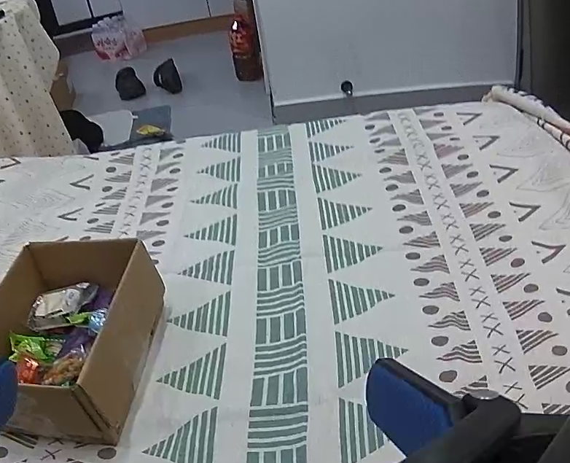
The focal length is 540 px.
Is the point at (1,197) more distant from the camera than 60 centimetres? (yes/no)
yes
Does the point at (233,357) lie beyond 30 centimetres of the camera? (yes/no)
yes
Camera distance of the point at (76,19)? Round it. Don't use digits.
three hundred twenty-nine centimetres
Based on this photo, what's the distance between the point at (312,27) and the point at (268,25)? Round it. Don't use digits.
fifteen centimetres
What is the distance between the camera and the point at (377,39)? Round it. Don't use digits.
one hundred seventy-nine centimetres
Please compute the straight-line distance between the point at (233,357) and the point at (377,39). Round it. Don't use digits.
one hundred fifty-two centimetres
